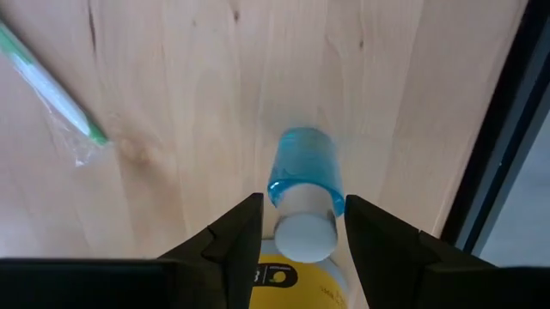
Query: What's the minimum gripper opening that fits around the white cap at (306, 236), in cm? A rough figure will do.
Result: Approximately 2 cm.
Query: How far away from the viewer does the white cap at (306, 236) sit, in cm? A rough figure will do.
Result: Approximately 10 cm.
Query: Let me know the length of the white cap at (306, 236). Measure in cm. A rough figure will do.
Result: Approximately 3 cm.
